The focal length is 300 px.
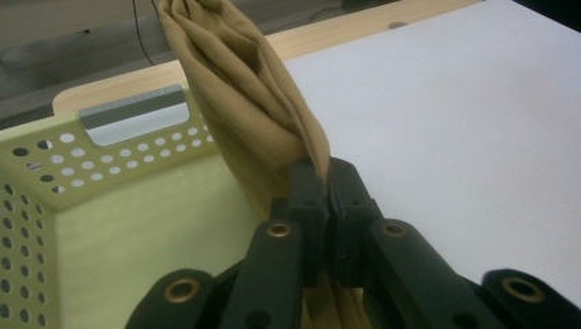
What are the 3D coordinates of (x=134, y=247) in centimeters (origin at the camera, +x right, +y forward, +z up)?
(-12.9, 24.3, -6.8)

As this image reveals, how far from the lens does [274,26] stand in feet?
5.39

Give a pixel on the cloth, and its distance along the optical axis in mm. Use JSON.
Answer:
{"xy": [240, 89], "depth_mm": 121}

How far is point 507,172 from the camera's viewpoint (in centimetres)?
31.9

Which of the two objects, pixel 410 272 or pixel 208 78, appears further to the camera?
pixel 208 78

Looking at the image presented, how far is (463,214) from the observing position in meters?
0.28

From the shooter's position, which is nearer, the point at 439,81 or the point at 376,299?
the point at 376,299

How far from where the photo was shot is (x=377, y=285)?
0.07 m

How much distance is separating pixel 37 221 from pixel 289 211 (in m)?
0.25

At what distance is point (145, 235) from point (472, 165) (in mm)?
333

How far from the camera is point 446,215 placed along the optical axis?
282 mm

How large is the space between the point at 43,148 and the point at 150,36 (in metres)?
1.36

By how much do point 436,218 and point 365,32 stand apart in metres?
0.37

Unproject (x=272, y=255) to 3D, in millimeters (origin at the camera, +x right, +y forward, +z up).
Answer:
(-4, 63, -19)

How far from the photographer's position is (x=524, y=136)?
13.98 inches

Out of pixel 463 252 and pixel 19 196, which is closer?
pixel 19 196

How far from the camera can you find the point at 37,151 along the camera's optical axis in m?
0.22

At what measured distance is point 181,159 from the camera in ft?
0.95
